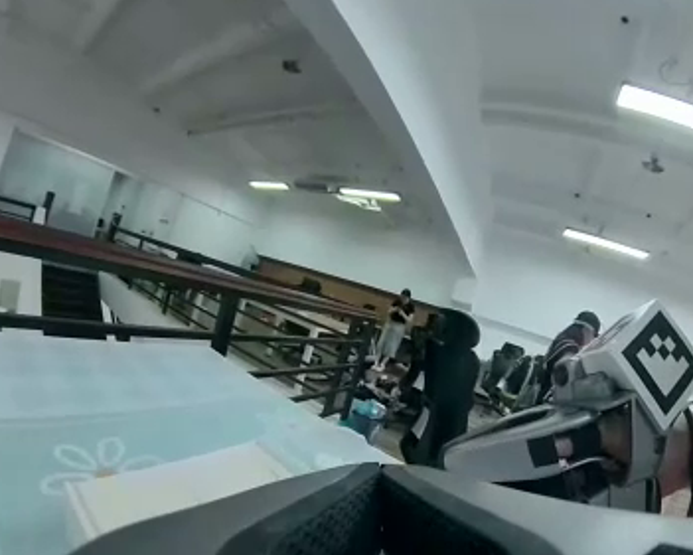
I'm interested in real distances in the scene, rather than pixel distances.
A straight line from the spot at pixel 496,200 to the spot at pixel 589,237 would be 67 inches long.
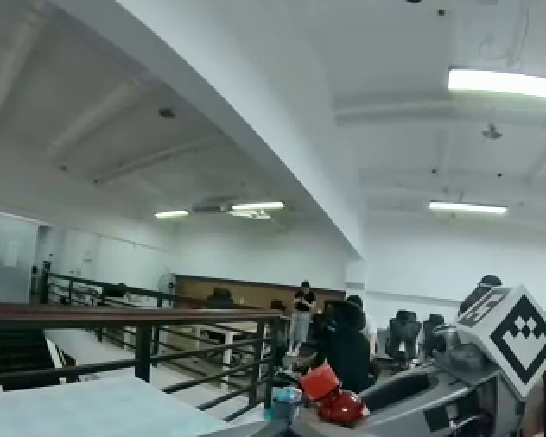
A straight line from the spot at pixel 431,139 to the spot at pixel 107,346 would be 217 inches long.
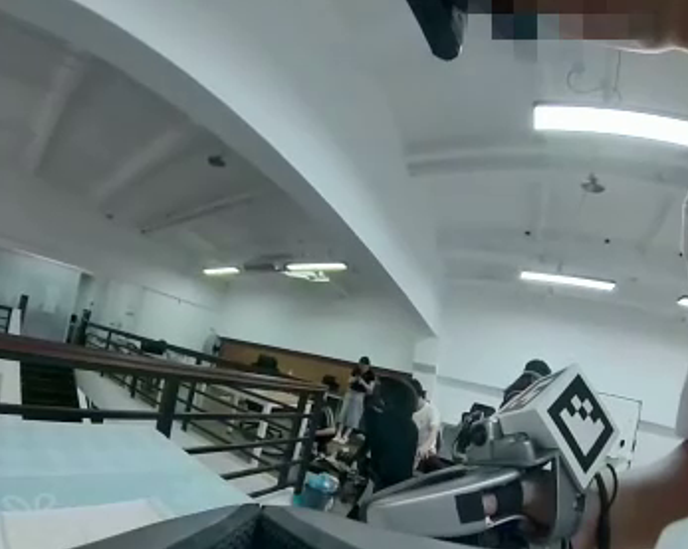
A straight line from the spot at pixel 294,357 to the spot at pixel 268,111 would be 195 inches long.
